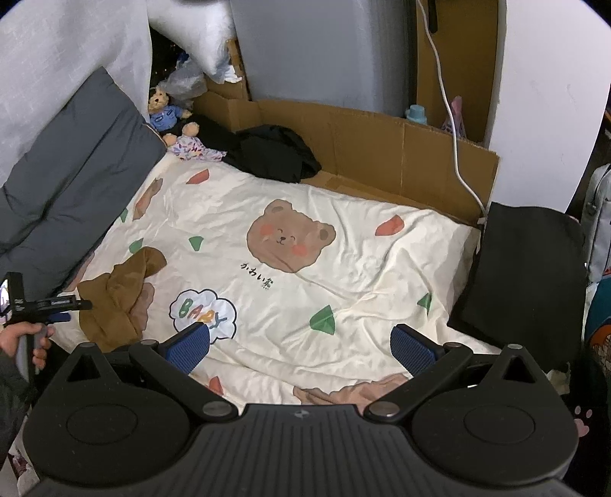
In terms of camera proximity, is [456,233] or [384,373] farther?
[456,233]

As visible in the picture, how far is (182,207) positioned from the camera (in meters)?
0.788

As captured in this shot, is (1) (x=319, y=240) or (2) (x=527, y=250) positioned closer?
(2) (x=527, y=250)

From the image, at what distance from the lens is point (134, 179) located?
80.6cm

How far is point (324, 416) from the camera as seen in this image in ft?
0.178

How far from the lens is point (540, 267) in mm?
383

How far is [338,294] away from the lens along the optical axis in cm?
55.3

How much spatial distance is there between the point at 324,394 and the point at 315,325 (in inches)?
5.29

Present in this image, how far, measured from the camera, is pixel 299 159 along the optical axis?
0.819 meters

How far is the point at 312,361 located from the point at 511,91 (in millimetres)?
630

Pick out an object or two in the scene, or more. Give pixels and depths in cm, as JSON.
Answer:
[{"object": "cardboard", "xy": [382, 153], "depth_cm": 67.5}]

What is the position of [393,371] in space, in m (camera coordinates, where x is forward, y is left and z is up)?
(0.443, -0.157, -0.189)

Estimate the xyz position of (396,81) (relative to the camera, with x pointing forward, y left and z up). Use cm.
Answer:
(70.5, -28.7, 54.0)

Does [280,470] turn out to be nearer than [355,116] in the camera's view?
Yes

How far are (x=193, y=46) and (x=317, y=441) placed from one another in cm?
103.4

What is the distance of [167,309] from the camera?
1.955 feet

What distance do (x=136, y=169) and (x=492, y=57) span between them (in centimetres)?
115.0

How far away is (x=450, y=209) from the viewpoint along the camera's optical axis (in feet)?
2.093
